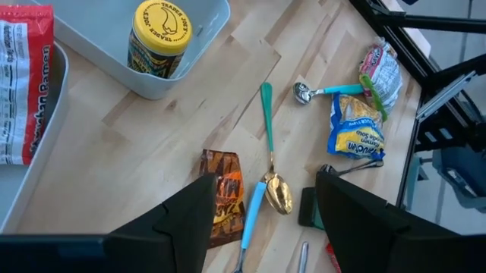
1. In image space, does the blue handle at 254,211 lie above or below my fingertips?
below
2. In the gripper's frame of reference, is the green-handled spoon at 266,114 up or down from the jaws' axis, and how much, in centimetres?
3.9 cm down
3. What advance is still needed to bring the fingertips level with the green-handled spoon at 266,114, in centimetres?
27.4 cm
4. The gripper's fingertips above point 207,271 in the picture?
yes
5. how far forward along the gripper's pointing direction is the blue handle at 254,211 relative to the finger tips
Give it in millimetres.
176 mm
